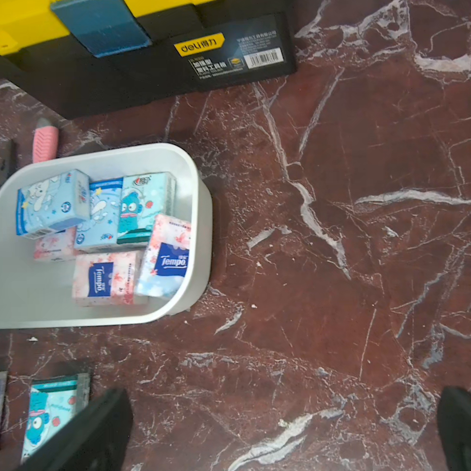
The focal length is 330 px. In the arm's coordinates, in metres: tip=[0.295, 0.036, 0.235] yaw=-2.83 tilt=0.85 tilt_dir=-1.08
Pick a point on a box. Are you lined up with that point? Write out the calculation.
Box: at (27, 304)
Where the gripper would land, going straight down: (332, 369)
Offset right in the picture ≈ -0.336 m
Offset up in the picture ≈ 0.058 m
Picture right, in the arm's axes = (cos(yaw), sin(yaw)) = (cos(-2.83), sin(-2.83)) = (-0.952, -0.307)
Picture up, in the arm's axes = (-sin(yaw), cos(yaw)) = (0.307, -0.952)
Move = offset right × picture right + offset up × picture up = -0.336 × (-0.952, -0.307) + 0.058 × (0.307, -0.952) = (0.338, 0.048) m
New position = tip + move = (0.295, 0.036) + (0.338, 0.048) = (0.633, 0.084) m
Distance to move = √(0.338² + 0.048²) = 0.341 m
Lined up (within 0.02 m)? 0.341 ≥ 0.02, so no
